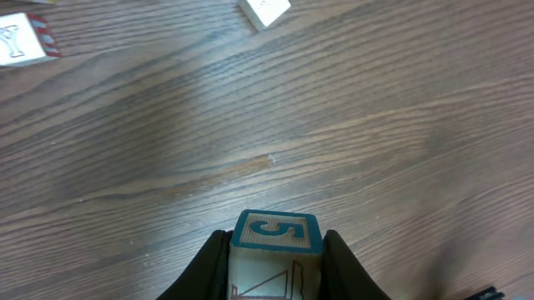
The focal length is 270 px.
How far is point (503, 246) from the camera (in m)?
0.456
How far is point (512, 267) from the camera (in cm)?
48.0
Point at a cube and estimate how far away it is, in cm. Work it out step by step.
Location: (275, 255)
Endpoints: (229, 254), (320, 257)
Size in the image = sqrt((320 - 229)**2 + (257 - 254)**2) = 91 px
Real size ~ 2.6 cm
Distance = focal length * real size / size in the image = 270 * 2.6 / 91 = 7.7 cm
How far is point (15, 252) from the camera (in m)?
0.254
